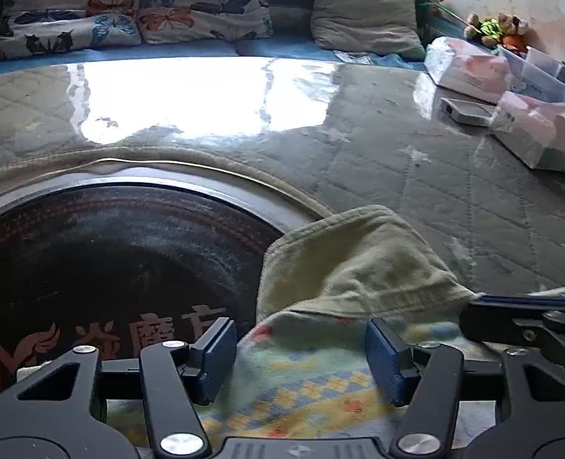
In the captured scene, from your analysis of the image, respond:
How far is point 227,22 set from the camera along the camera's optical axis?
1.542m

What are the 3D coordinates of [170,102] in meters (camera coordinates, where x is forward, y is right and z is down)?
(0.327, -0.096, -0.108)

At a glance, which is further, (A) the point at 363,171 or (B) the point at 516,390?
(A) the point at 363,171

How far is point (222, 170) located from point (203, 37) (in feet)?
4.782

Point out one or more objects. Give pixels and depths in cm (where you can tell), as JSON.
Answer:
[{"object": "round dark glass inset", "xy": [80, 283]}, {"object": "patterned garment", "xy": [315, 387], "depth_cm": 13.7}]

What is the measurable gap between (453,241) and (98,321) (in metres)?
0.210

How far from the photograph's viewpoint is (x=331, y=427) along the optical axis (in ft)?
0.415

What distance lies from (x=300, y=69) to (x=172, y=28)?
4.111ft

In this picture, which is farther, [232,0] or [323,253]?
[232,0]

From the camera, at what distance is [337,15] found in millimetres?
1765

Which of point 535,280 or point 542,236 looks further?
point 542,236

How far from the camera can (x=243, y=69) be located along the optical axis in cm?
41.1

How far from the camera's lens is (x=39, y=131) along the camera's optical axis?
0.867ft

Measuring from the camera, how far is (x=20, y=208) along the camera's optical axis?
0.205m

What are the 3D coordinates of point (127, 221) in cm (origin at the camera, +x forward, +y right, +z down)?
(21.5, -8.6, -0.4)

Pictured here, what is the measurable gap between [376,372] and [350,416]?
1.9cm

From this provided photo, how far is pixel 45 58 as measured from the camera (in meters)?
1.162

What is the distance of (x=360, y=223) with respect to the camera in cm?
20.7
